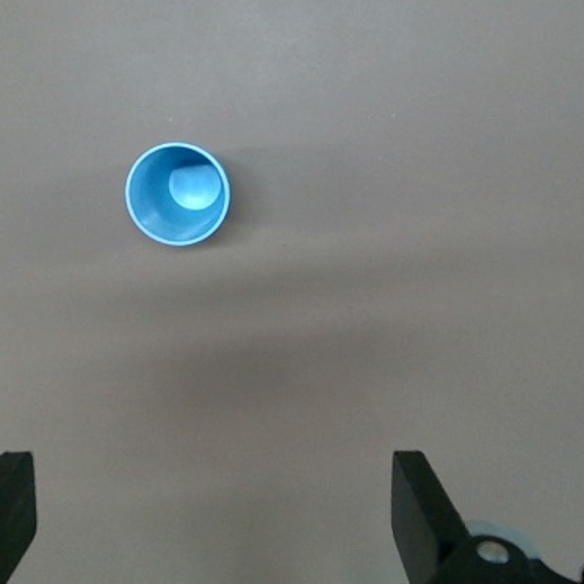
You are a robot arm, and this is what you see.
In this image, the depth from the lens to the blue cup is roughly 22 inches.
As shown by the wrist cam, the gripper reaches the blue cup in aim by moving up.
